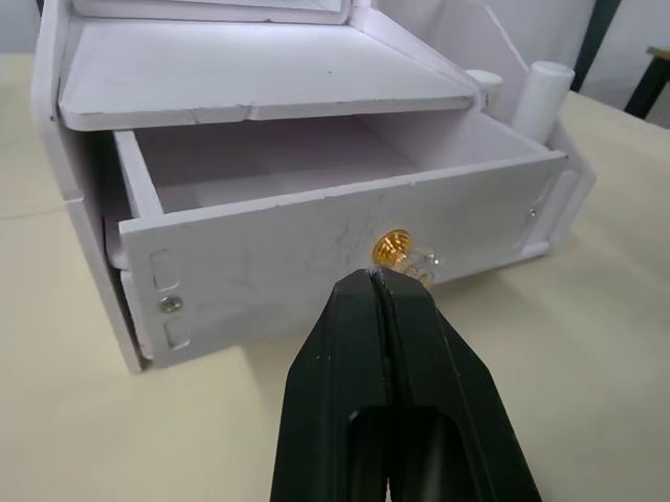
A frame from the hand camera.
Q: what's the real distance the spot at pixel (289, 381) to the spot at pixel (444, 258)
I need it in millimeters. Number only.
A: 103
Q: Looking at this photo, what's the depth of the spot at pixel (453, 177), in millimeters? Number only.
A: 128
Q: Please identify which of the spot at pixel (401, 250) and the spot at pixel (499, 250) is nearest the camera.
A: spot at pixel (401, 250)
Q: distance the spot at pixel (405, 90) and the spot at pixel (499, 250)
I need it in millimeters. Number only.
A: 80
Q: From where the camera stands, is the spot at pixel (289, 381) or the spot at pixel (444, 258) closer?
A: spot at pixel (289, 381)
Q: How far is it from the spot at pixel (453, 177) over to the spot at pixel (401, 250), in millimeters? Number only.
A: 28
